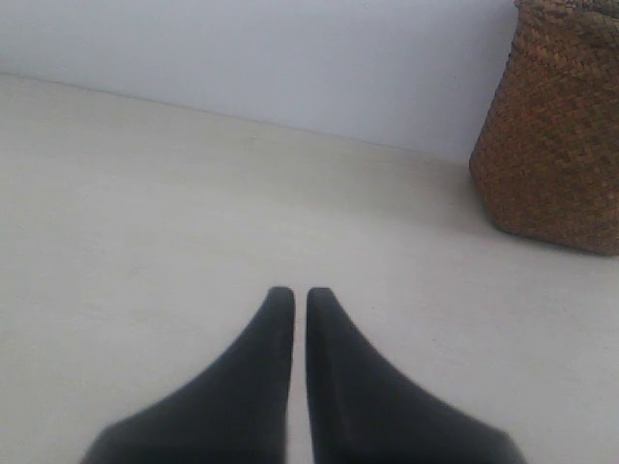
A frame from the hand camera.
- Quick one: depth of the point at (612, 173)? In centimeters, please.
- 45.2 centimeters, roughly.
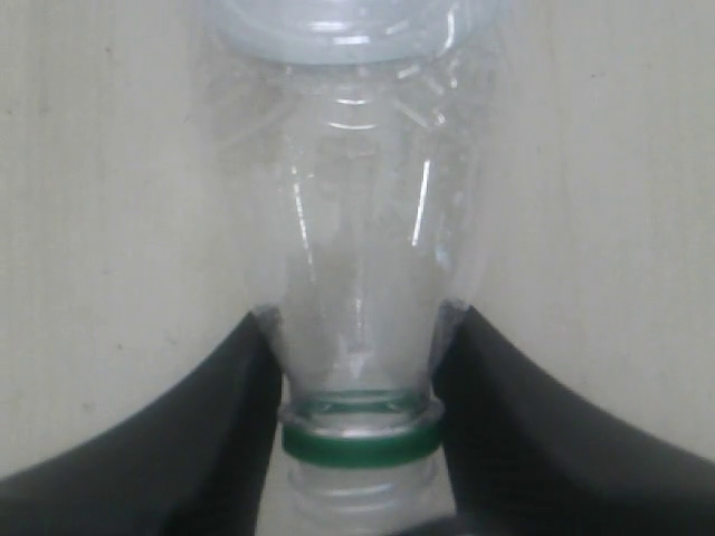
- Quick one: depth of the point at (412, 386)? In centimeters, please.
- 10.6 centimeters, roughly.
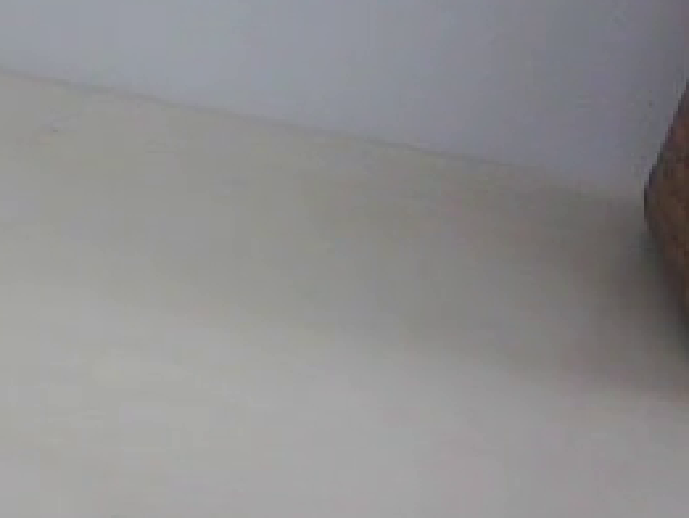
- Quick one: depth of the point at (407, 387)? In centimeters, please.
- 50.4 centimeters, roughly.
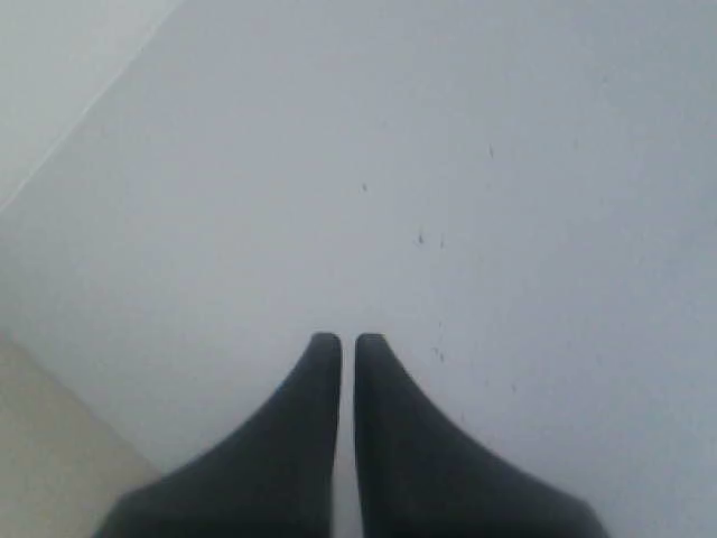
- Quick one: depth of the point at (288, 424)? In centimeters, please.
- 7.6 centimeters, roughly.
